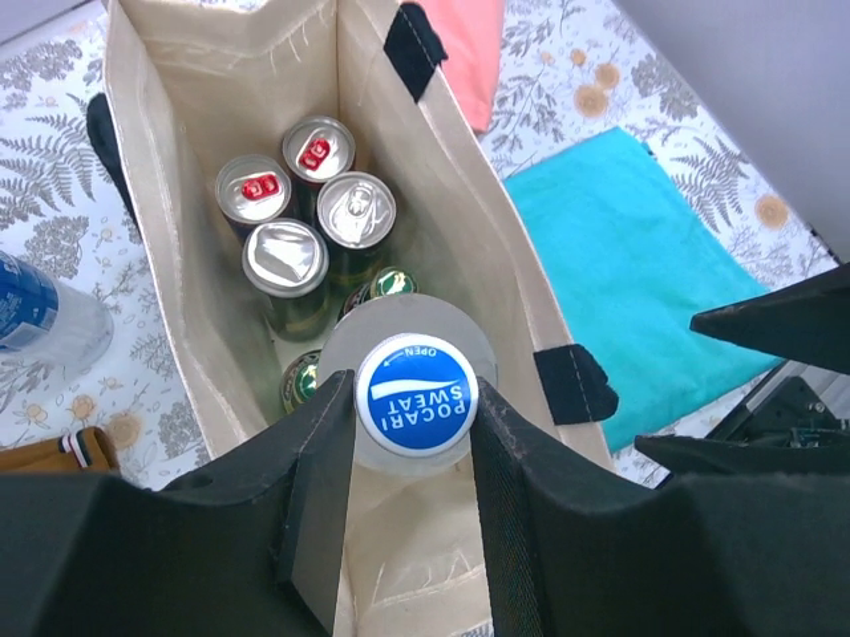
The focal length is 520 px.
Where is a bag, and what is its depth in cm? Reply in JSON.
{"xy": [207, 82], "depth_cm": 30.0}
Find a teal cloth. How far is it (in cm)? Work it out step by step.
Pixel: (632, 264)
Opposite edges: (596, 137), (702, 405)
Size in pixels = √((702 − 596)² + (405 − 137)²) = 288 px
Actual size ≈ 28.1 cm
Distance from the camera = focal length × actual size ÷ size in pixels = 520 × 28.1 ÷ 288 = 50.7 cm
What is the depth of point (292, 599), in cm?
7.6
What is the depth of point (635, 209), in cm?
51.2
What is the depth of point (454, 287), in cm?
35.6
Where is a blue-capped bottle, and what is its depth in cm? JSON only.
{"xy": [55, 324], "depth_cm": 36.0}
